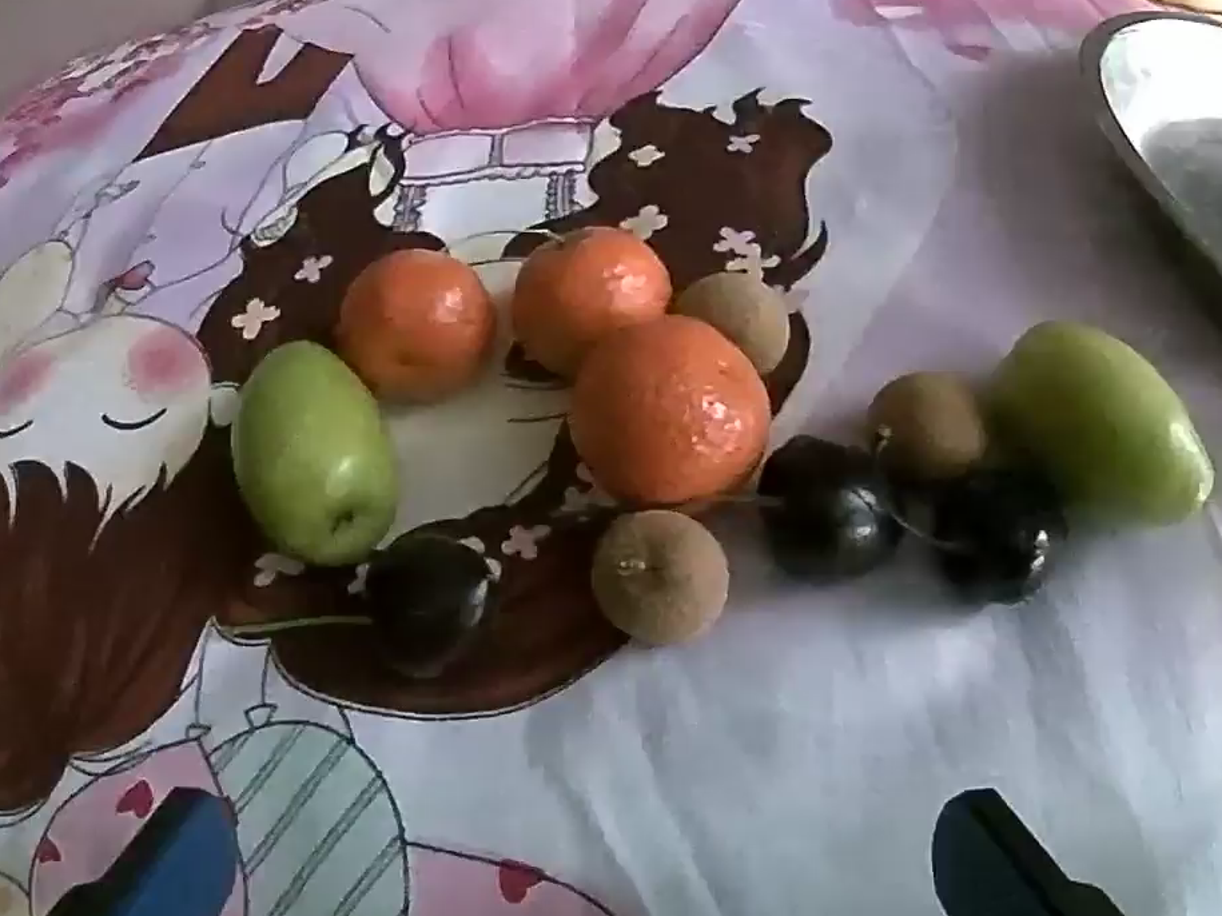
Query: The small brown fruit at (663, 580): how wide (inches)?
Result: 1 inch
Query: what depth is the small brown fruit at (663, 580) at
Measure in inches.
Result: 6 inches
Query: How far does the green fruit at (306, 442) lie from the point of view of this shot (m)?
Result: 0.17 metres
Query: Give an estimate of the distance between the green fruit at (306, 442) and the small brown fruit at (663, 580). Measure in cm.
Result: 8 centimetres
